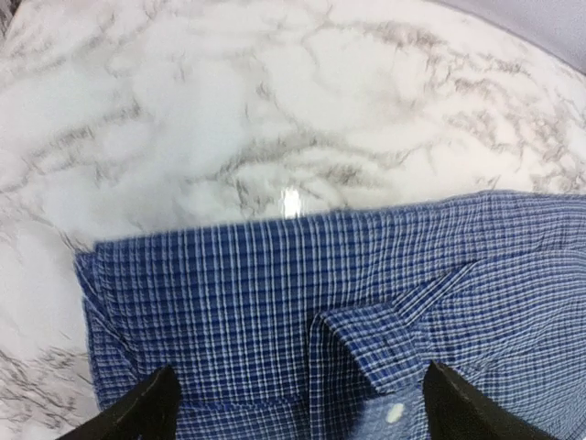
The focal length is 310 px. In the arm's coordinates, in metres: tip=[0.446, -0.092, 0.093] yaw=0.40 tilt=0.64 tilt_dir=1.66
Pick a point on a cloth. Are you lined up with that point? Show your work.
Cloth: pixel (298, 327)
Spot straight below the gripper: (273, 345)
Error right in the image ≈ 0.014 m
Error up in the image ≈ 0.009 m
Image right, in the arm's axes = (cos(yaw), sin(yaw)) = (cos(0.40), sin(0.40)) = (0.921, 0.389)
Image up, in the arm's axes = (-sin(yaw), cos(yaw)) = (-0.389, 0.921)
Move = error right × image right + error up × image up = 0.014 × (0.921, 0.389) + 0.009 × (-0.389, 0.921) = (0.009, 0.014) m
New position = tip + move = (0.446, -0.092) + (0.009, 0.014) = (0.455, -0.078) m
Distance to move = √(0.009² + 0.014²) = 0.017 m
Lined up (within 0.02 m)? 0.017 < 0.02, so yes
